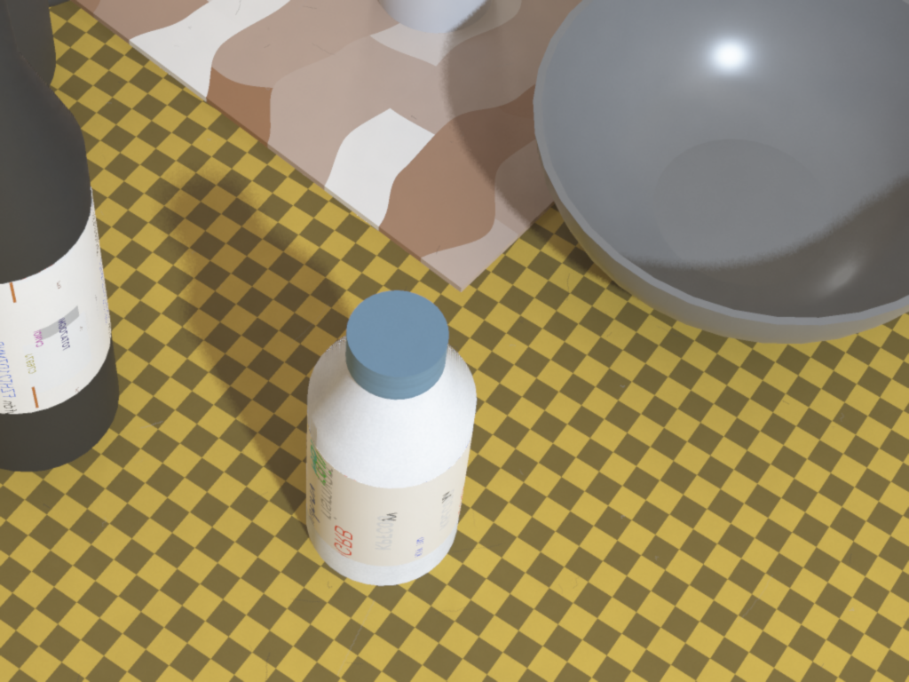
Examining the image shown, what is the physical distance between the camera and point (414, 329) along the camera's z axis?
583mm

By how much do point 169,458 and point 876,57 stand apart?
12.15 inches

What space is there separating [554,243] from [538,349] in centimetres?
4.8

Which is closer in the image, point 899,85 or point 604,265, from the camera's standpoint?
point 604,265

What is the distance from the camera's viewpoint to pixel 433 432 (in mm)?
597

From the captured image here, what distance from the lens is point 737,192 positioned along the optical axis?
0.757 metres

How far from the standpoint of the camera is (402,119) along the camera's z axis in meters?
0.770

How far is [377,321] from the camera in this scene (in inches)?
22.98

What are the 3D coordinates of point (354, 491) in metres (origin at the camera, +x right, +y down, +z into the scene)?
(-0.031, 0.046, 0.615)

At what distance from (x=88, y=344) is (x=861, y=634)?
0.901ft

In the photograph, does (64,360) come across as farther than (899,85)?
No

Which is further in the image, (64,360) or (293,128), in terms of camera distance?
(293,128)

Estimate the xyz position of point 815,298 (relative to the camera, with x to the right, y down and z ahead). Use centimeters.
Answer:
(13.3, -1.5, 73.1)

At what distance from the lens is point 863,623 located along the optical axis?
0.672m

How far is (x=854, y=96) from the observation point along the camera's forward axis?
767 mm

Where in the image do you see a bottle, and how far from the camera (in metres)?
[388, 441], 0.594 metres

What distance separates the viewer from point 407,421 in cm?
59.1

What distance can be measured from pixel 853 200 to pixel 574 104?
113 millimetres
